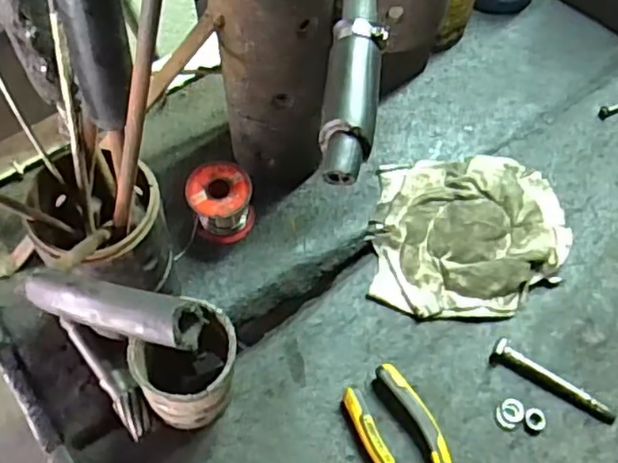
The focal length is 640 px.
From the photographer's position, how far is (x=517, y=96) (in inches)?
25.59

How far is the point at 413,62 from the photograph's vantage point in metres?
0.643

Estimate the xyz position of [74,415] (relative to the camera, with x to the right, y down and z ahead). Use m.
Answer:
(-0.179, 0.140, 0.492)

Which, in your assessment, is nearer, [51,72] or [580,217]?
[51,72]

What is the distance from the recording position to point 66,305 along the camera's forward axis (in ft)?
0.807

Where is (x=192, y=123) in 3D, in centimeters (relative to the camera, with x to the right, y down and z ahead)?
(-11.5, -10.8, 62.1)

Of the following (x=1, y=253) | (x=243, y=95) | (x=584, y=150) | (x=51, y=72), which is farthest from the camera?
(x=584, y=150)

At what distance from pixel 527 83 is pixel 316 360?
0.365m

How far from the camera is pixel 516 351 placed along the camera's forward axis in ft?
1.726

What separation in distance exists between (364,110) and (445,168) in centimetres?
27.4

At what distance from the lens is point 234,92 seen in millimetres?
499

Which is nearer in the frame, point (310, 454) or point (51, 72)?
point (51, 72)

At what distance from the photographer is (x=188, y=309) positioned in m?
0.231

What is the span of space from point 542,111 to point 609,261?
0.166 meters

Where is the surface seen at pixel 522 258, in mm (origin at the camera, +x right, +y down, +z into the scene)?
(181, 22, 545)

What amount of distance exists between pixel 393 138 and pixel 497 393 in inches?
9.84

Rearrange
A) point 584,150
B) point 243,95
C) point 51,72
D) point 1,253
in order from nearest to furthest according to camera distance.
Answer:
point 51,72 → point 243,95 → point 1,253 → point 584,150

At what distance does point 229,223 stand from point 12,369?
0.682 feet

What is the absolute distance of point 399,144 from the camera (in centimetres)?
61.8

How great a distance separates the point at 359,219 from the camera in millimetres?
580

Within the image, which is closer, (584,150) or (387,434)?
(387,434)

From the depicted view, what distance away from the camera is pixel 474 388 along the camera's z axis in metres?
0.527

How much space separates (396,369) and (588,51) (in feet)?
1.394
